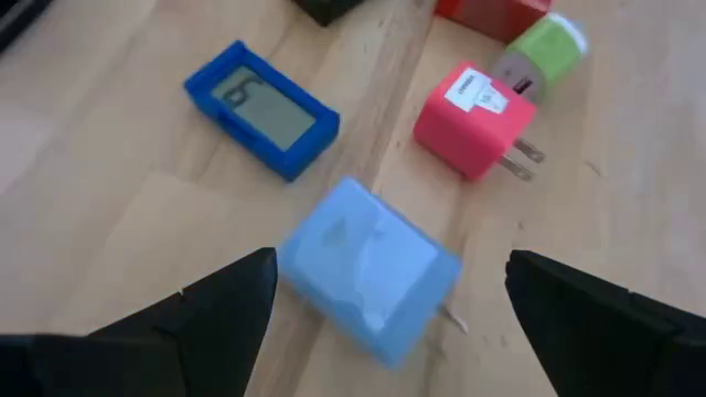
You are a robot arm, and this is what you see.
Query: Robot hand: nearer to the red plug block @ (x=477, y=116) or to the light-blue charger block @ (x=405, y=279)?
(1) the red plug block (2) the light-blue charger block
Result: 2
